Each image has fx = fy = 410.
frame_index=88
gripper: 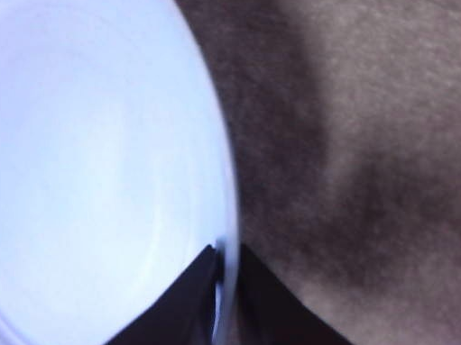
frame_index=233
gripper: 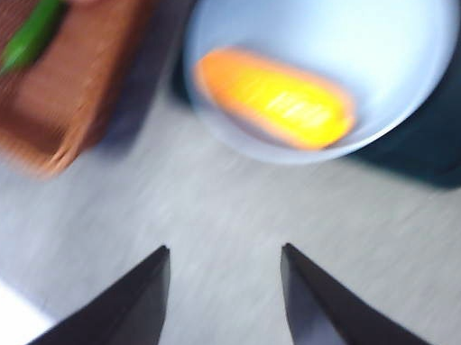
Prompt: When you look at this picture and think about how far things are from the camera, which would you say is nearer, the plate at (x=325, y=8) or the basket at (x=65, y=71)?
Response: the plate

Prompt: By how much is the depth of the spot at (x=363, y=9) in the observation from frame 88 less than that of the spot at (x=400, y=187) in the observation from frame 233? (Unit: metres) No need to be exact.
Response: 0.19 m

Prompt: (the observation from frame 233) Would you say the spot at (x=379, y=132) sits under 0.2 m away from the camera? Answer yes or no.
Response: no

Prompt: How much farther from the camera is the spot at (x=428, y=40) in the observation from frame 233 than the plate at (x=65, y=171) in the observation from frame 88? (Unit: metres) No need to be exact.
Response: 0.11 m

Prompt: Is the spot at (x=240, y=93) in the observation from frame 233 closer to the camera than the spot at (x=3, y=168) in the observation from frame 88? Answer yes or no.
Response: no

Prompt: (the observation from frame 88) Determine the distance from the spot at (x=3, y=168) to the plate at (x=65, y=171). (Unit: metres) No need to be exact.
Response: 0.04 m

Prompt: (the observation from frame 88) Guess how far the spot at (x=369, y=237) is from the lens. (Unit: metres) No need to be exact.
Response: 0.12 m

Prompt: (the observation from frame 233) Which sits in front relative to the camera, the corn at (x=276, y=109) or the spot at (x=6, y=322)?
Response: the corn at (x=276, y=109)

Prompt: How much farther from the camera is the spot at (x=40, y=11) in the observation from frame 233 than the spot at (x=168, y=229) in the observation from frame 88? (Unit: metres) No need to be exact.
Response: 0.30 m

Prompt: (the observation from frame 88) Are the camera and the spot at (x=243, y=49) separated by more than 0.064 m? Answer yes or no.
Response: yes

